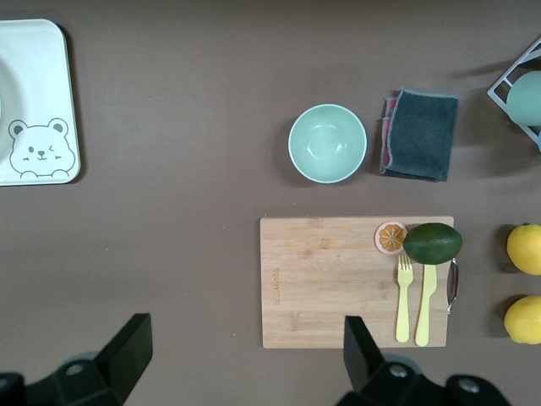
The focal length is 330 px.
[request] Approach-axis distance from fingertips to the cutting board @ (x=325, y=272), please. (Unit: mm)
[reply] 396
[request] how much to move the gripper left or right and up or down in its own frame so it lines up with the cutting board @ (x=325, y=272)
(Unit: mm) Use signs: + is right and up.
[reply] (107, -106)
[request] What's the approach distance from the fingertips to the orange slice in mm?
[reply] 386
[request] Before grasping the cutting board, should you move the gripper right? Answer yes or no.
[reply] yes
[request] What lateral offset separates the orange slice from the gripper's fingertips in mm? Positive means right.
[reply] 214
